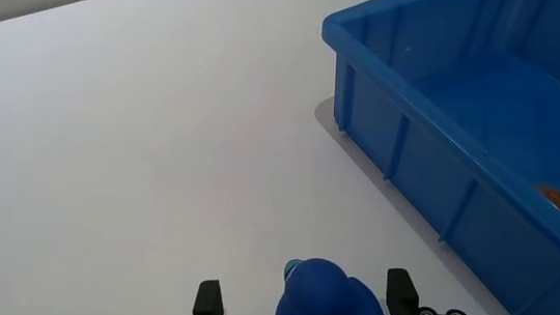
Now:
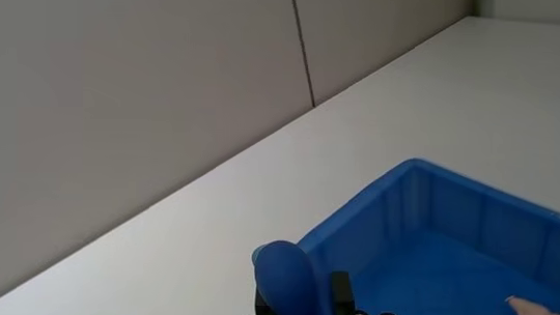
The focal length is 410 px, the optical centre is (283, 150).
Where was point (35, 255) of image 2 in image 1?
out of view
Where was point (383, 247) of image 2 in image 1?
[459, 55]
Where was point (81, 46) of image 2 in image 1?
out of view
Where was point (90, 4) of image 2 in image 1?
out of view
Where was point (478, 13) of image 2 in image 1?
out of view
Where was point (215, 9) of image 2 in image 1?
out of view
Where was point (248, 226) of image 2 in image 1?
[299, 12]
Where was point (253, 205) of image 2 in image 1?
out of view
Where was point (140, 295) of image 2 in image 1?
[165, 47]
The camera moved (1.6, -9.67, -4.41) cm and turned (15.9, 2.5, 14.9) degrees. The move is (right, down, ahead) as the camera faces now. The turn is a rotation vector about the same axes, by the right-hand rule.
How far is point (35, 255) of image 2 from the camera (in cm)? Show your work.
Same point in image 1: out of view, so can't triangulate
Depth by eye ~ 42.9 cm
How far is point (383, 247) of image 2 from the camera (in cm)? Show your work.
Same point in image 1: (459, 55)
Lens distortion: small
With the camera's turn undone = (459, 55) rotated by (-15.9, -2.5, -14.9) degrees = (418, 132)
Disparity in y = 132 - 247 = -115 px
Pixels from centre = 132 - 150 = -18 px
Depth = (focal length * move down - pixels from centre * move ahead) / disparity = (410 * (-9.67) - (-18) * (-4.41)) / (-115) = (-3964.7 - 79.38) / (-115) = -4044.08 / (-115) = 35.2 cm
